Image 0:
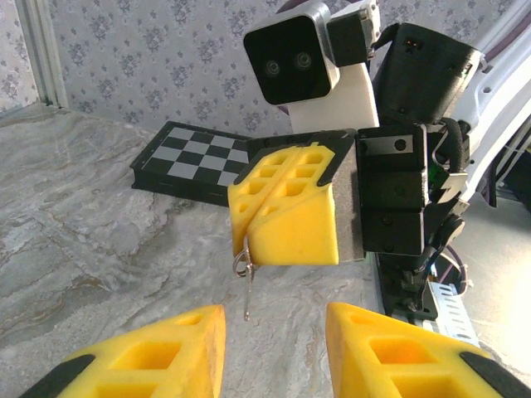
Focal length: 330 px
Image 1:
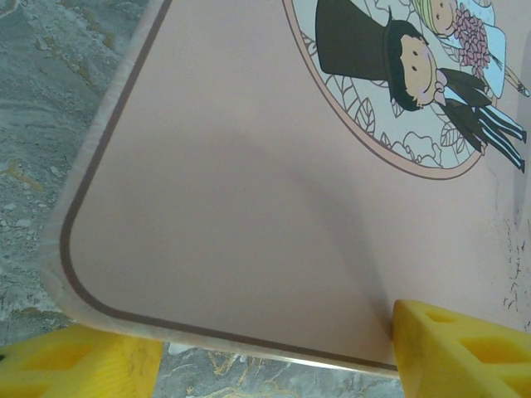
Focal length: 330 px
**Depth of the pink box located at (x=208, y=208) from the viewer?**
around 6.9 cm

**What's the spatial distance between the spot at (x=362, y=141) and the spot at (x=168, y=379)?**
around 12.9 cm

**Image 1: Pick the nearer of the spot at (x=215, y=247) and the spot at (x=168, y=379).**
the spot at (x=215, y=247)

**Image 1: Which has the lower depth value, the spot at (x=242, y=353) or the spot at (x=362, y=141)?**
the spot at (x=242, y=353)

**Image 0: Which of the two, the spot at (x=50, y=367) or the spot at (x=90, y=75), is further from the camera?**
the spot at (x=90, y=75)

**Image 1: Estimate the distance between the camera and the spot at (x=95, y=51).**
around 14.0 cm

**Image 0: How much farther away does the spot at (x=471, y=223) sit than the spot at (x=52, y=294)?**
around 26.5 cm

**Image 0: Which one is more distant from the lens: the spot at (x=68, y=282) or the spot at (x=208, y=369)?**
the spot at (x=68, y=282)

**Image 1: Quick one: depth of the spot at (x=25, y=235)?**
around 12.2 cm

